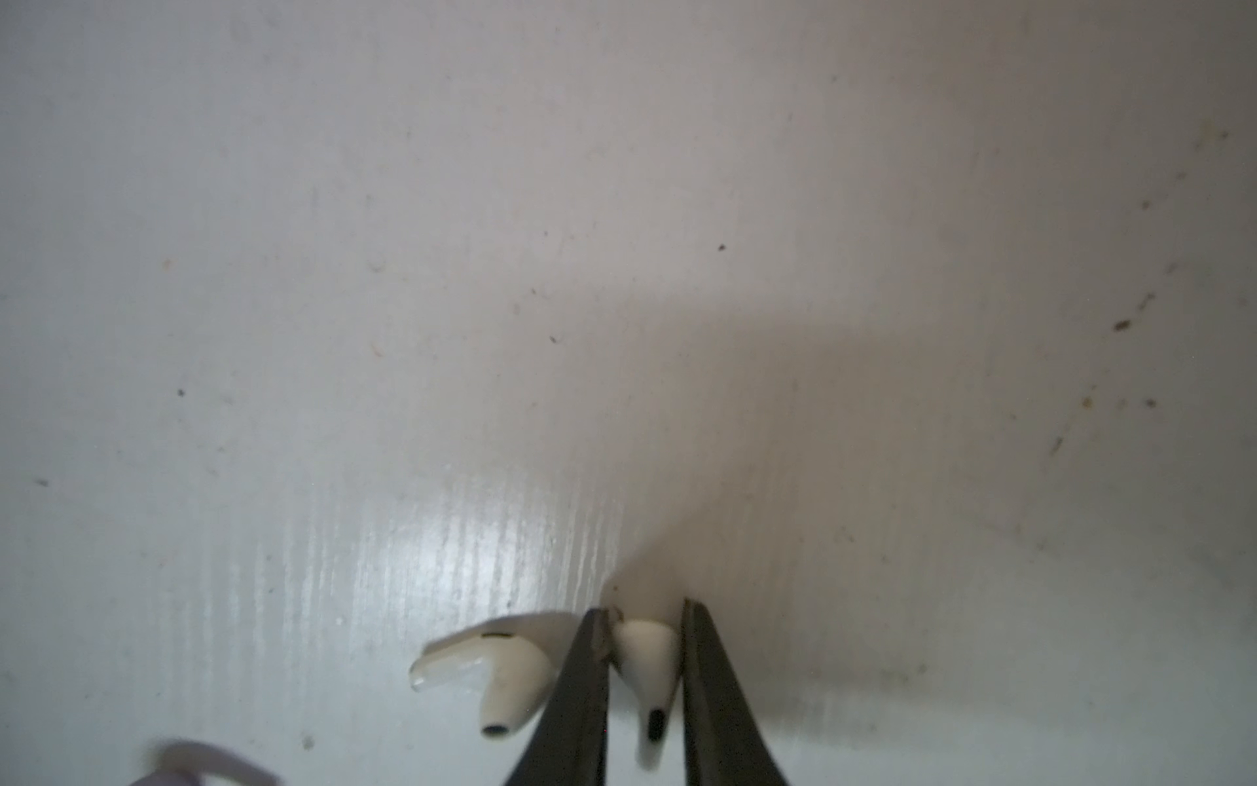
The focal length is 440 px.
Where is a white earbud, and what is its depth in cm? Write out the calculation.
Position in the image: (648, 642)
Edge pixels: (643, 619), (661, 745)
Apparent size = √((661 − 643)² + (745 − 619)²) = 127 px
Real size ≈ 2.7 cm
Distance = focal length × real size / apparent size = 440 × 2.7 / 127 = 9.4 cm
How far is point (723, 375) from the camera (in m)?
0.092
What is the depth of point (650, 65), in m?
0.086
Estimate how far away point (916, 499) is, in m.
0.094
